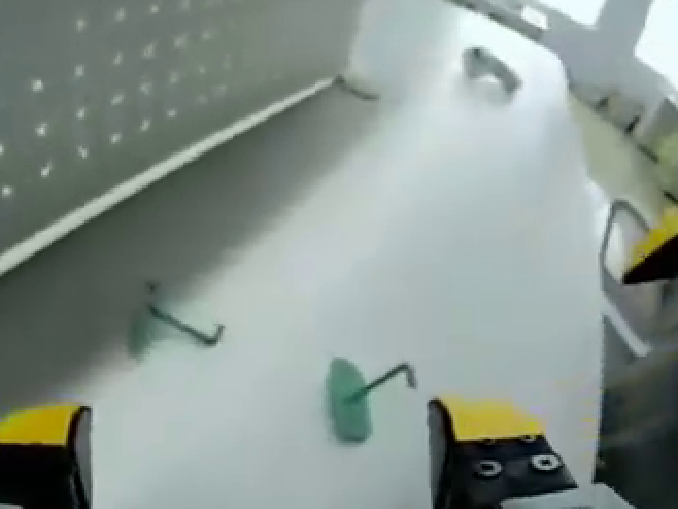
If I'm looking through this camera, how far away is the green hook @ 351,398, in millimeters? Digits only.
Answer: 209
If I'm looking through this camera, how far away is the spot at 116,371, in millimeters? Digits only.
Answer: 184
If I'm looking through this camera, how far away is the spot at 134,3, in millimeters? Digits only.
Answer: 181
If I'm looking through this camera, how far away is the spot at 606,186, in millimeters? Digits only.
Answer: 2773
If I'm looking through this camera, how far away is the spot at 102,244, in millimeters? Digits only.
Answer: 232
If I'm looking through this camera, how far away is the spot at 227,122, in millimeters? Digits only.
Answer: 340
